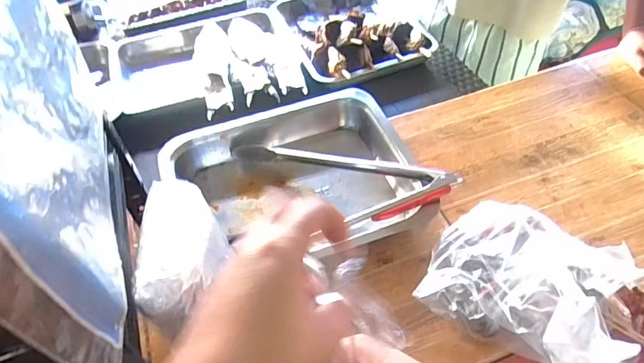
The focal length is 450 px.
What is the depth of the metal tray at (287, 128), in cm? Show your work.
Endpoints: (159, 177), (385, 115)
Actual size ≈ 33.8 cm
Apparent size = √((385 - 159)² + (177 - 115)²) = 234 px
Depth = focal length · actual size / apparent size = 450 · 33.8 / 234 = 65.0 cm
